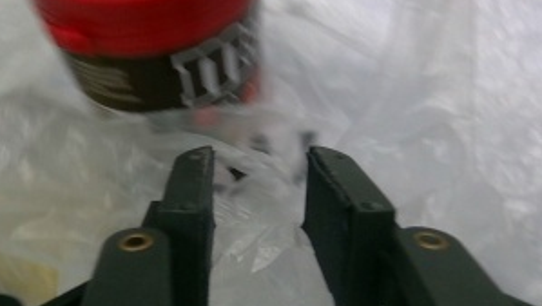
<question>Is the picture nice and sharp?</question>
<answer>No, it looks soft and blurry, especially in the background.</answer>
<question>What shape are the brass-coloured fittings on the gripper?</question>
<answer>They are round, like small rings.</answer>
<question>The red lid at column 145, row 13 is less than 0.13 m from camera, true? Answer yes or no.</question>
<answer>yes</answer>
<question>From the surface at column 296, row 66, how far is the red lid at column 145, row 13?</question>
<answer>approx. 0.095 m</answer>
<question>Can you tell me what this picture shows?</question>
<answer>A black two-fingered gripper is open above crinkled translucent plastic, with a dark container with a red top at the upper left.</answer>
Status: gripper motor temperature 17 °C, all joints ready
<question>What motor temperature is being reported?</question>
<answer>17 °C</answer>
